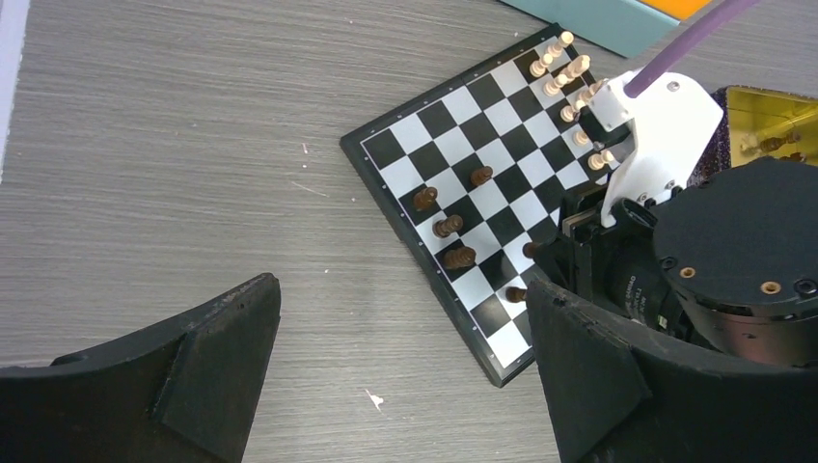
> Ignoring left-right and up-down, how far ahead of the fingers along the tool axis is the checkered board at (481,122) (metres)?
0.277 m
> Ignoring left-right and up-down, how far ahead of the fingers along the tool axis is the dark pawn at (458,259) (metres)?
0.134 m
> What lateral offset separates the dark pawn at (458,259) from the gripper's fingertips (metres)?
0.046 m to the right
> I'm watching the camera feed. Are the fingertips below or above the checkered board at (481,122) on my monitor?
below
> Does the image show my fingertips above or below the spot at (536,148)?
below
